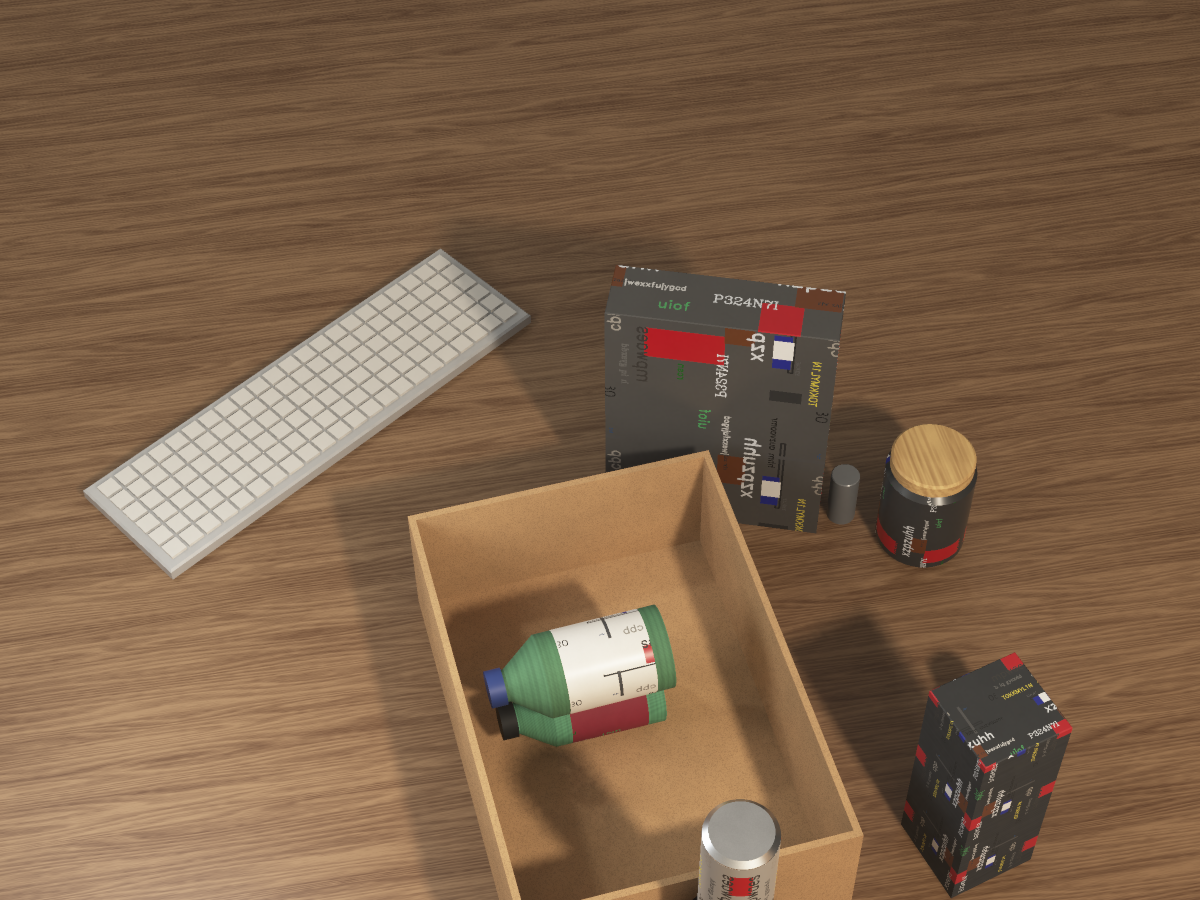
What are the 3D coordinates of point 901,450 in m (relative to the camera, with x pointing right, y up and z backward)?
(0.256, 0.000, -1.746)

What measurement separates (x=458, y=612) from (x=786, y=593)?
0.286 m

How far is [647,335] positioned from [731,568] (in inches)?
8.35

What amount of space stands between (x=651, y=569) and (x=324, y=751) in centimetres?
32.7

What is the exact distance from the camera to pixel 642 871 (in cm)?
161.9

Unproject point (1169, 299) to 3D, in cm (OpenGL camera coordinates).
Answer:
(55.7, 14.7, -201.3)

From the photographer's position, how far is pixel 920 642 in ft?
5.769

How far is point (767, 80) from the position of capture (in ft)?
7.299

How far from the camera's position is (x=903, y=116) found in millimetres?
2186

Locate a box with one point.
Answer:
(984, 773)

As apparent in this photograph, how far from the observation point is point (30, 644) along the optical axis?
1.763 meters

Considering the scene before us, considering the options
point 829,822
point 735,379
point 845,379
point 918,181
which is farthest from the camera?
point 918,181

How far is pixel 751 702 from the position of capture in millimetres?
1718

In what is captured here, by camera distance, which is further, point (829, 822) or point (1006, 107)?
point (1006, 107)

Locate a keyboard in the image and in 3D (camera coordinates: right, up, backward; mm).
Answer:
(304,412), at (-274, 35, -1909)

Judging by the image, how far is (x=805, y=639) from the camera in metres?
1.761

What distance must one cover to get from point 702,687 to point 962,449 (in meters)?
0.299

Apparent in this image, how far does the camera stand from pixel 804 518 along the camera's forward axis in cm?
181.9

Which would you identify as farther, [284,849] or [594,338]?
[594,338]
